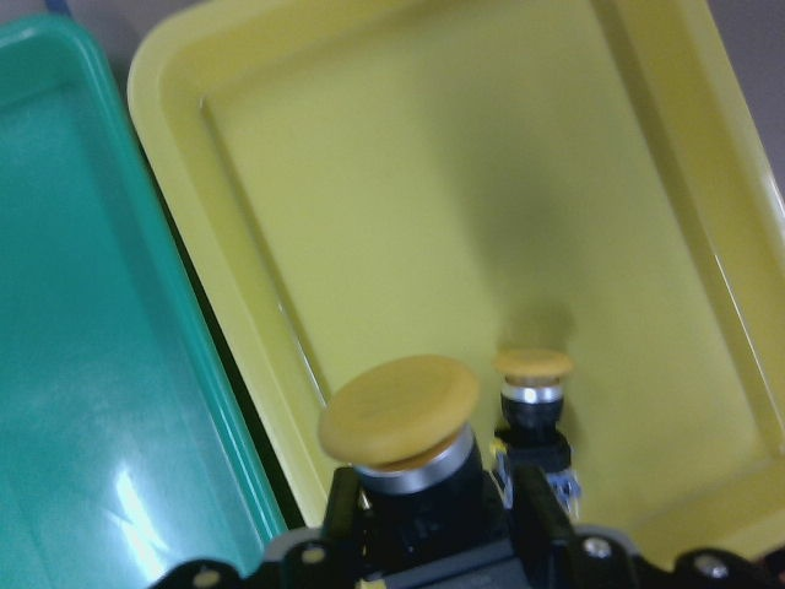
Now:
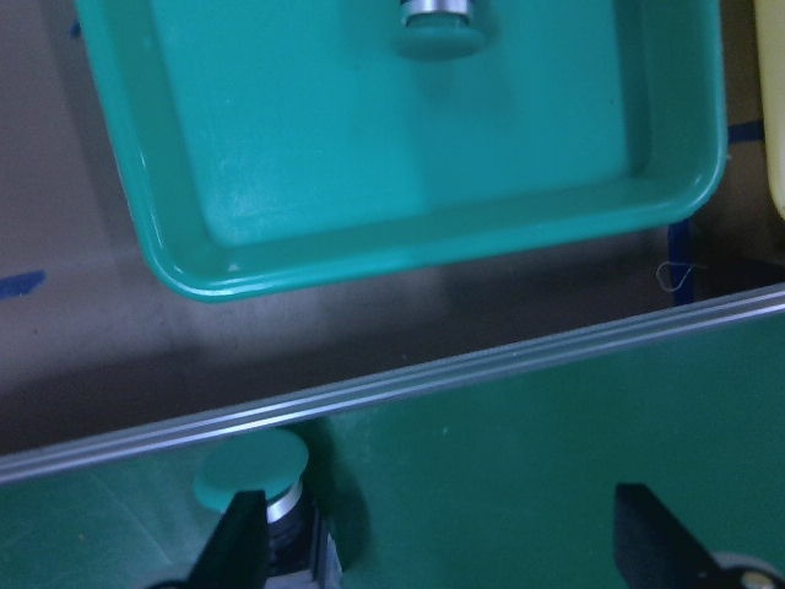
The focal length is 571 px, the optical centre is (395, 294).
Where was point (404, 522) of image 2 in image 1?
out of view
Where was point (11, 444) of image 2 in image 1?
out of view
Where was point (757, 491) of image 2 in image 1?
out of view
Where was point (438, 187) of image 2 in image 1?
out of view
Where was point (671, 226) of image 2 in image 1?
out of view
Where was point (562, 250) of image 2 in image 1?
out of view
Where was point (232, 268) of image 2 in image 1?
out of view
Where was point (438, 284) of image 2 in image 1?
out of view
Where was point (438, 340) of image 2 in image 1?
out of view
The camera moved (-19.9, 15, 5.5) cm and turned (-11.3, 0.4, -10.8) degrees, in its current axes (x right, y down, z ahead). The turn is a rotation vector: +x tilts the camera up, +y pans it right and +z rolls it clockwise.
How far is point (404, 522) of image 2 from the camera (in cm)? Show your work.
Same point in image 1: out of view, so can't triangulate
Depth by eye ≈ 22.5 cm
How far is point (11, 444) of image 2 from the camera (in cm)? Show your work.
Same point in image 1: out of view, so can't triangulate
Depth by eye ≈ 28.8 cm
